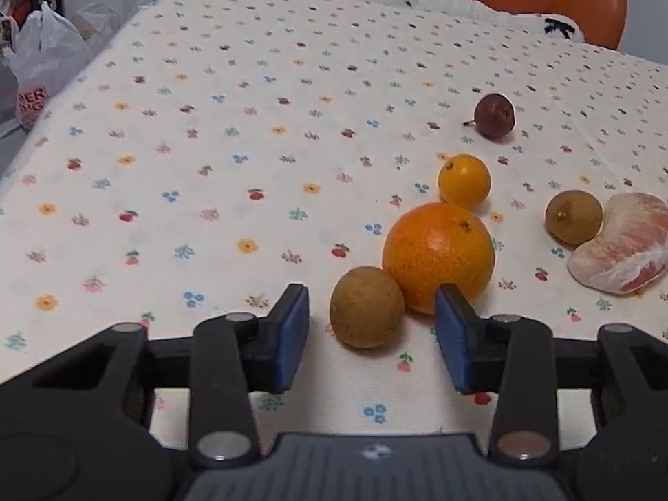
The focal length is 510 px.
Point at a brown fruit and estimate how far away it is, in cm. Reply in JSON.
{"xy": [572, 215], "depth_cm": 22.2}
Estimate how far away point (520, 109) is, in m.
0.341
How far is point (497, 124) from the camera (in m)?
0.290
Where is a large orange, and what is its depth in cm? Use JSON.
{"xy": [439, 243], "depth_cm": 16.9}
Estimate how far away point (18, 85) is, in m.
1.103
